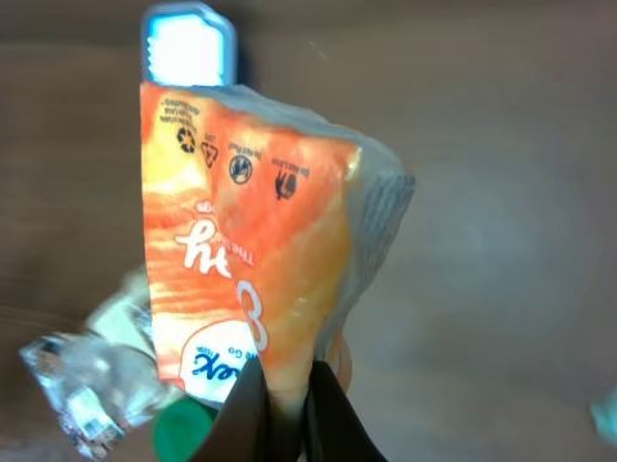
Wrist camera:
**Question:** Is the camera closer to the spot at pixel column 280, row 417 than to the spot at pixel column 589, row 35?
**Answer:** Yes

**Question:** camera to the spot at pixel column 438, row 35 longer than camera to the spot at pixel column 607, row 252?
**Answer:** Yes

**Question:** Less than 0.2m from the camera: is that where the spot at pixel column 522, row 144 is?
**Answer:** No

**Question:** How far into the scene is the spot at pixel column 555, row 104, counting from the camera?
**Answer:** About 0.391m from the camera.

